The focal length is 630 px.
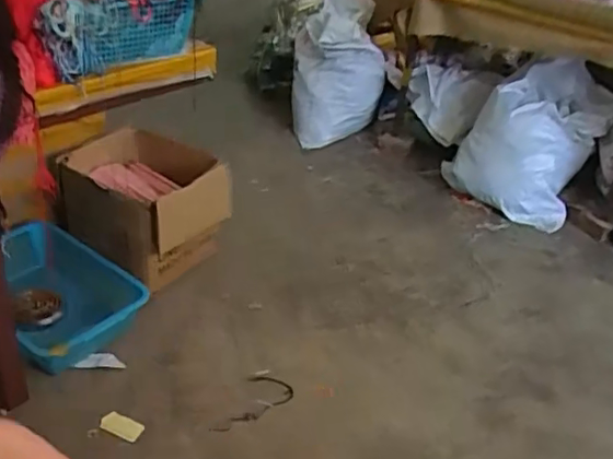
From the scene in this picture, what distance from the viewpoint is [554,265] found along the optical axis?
1.878m

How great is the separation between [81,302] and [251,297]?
1.370 ft

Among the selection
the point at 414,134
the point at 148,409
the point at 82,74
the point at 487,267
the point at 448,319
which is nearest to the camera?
the point at 82,74

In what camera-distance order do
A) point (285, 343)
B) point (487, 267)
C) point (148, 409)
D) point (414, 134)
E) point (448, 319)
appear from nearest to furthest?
point (148, 409), point (285, 343), point (448, 319), point (487, 267), point (414, 134)

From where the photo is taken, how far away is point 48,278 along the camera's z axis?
4.960 ft

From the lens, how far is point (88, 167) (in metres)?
1.590

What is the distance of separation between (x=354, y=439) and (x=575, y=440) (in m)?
0.472

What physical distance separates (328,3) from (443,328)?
1.313 meters

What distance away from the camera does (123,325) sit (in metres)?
1.402

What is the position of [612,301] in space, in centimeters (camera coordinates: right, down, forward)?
(80.3, 19.6, 177.9)

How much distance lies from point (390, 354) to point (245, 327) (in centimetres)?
34.9

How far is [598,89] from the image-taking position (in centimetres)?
216.0

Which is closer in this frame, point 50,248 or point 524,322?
point 50,248

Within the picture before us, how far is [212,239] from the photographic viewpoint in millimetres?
1683

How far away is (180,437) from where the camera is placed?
126.1cm

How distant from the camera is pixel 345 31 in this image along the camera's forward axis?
230.5 cm

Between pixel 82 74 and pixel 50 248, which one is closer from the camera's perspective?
pixel 82 74

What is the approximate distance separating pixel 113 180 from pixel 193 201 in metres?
0.312

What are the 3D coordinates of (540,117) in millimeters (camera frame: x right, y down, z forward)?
(702, -337, 2039)

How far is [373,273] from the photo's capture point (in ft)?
5.704

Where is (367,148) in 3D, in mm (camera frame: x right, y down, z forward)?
(220, -304, 2450)

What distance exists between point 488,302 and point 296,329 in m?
0.548

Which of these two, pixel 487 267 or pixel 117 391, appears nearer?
pixel 117 391
